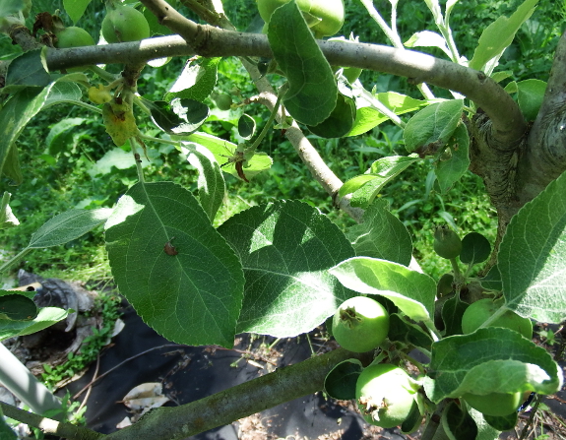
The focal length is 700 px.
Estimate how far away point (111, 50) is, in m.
0.325
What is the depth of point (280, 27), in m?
0.301
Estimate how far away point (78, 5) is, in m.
0.439
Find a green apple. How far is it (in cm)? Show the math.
Position in the image: (502, 321)
Edges: (464, 312), (532, 325)
Span in pixels = √((532 - 464)² + (325 - 312)²) = 69 px
Actual span ≈ 3.4 cm
Depth = focal length × actual span / span in pixels = 700 × 3.4 / 69 = 34.5 cm
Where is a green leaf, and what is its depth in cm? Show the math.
Position in the image: (180, 277)
Edges: (129, 190), (223, 345)
Span in pixels = √((223 - 129)² + (345 - 190)²) = 181 px
Actual span ≈ 9.8 cm
Depth = focal length × actual span / span in pixels = 700 × 9.8 / 181 = 37.9 cm
